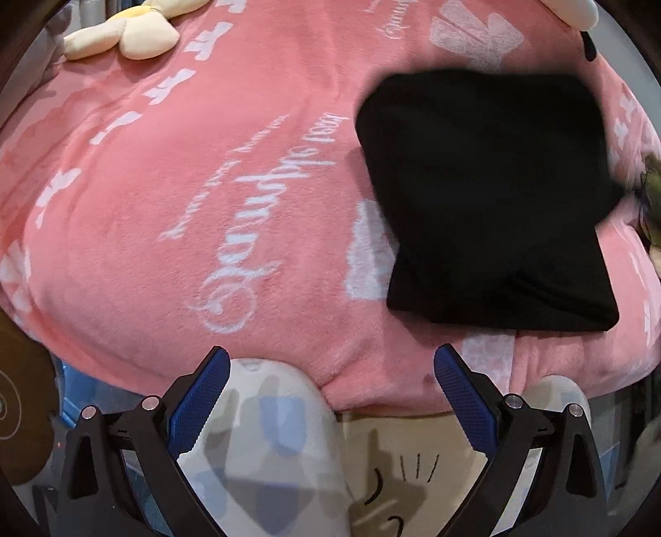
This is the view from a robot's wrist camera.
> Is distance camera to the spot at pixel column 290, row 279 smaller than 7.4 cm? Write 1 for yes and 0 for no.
0
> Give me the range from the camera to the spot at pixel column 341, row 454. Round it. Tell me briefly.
The camera sees the spot at pixel column 341, row 454 at a depth of 17 cm.
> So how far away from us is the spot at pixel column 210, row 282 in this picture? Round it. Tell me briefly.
The spot at pixel column 210, row 282 is at a depth of 17 cm.
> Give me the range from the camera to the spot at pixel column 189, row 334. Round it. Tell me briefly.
The spot at pixel column 189, row 334 has a depth from the camera of 17 cm.
